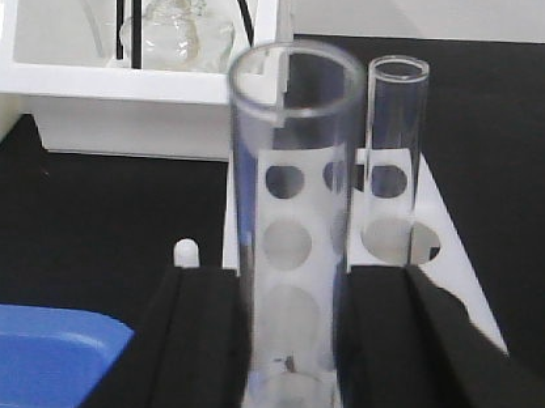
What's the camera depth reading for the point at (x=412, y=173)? 191 mm
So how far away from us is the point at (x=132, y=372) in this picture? 85 mm
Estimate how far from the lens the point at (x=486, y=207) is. 373 mm
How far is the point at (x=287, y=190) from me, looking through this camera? 94 mm
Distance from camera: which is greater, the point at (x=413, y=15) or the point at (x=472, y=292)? the point at (x=413, y=15)
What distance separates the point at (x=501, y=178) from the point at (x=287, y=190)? 332 mm
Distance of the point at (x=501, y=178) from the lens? 395 mm
